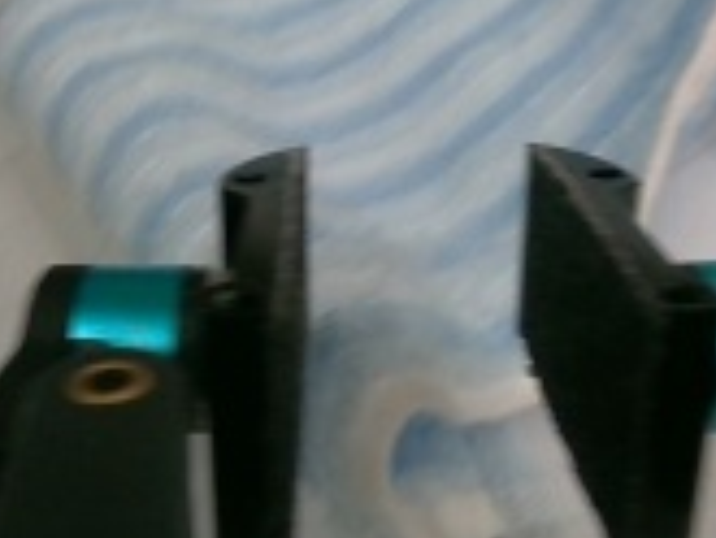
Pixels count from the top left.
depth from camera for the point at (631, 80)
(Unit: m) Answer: Around 0.187m.
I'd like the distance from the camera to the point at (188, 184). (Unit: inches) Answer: 7.0in or so.
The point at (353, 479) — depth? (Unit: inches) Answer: About 5.8in from the camera.
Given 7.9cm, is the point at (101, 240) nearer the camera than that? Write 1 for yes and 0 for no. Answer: 0
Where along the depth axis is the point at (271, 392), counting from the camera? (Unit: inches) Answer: It's 3.1in away.
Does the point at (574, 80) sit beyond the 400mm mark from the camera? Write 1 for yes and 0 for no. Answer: 0
